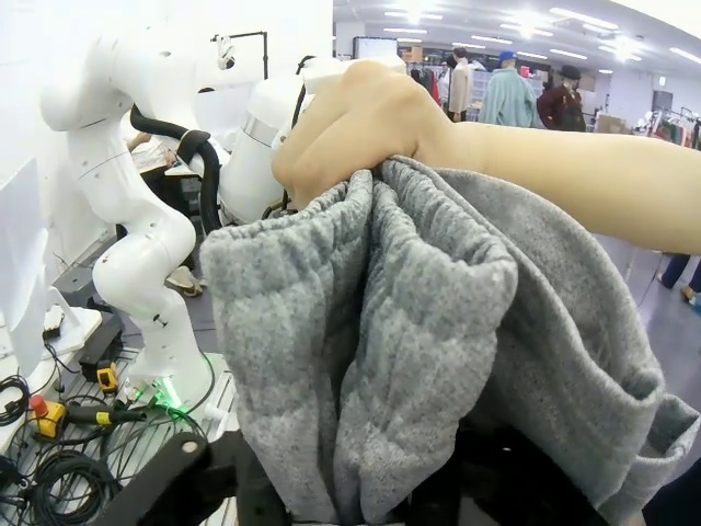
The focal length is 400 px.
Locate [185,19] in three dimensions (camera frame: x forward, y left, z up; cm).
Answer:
(319.9, 167.2, 258.6)

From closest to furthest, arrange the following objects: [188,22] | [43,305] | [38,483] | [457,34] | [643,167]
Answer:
[643,167] < [38,483] < [43,305] < [188,22] < [457,34]

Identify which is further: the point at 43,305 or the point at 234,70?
the point at 234,70

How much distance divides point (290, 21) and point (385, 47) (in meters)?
3.662

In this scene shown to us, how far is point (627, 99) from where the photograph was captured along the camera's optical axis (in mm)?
5306

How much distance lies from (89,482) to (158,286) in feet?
1.376

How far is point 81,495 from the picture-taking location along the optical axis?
0.544m

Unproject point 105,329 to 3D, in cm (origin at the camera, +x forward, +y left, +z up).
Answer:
(93.3, 66.5, -15.0)

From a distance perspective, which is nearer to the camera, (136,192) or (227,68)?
(136,192)

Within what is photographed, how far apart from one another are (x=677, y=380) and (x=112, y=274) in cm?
249.7

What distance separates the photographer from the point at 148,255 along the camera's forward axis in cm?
62.8

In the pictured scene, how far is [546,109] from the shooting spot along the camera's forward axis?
10.697 feet

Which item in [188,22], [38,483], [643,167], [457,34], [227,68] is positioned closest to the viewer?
[643,167]

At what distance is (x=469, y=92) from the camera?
4414 mm

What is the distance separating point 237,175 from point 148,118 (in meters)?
0.154

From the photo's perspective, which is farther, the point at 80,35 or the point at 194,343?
the point at 80,35

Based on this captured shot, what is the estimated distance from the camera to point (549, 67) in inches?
217.20

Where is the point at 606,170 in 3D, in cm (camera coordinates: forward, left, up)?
(20.5, -15.9, 6.5)

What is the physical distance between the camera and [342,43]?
636.4cm

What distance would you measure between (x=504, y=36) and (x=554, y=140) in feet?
22.613

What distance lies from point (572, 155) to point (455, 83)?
481.0 cm

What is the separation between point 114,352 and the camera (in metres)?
0.882

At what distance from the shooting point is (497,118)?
130.16 inches
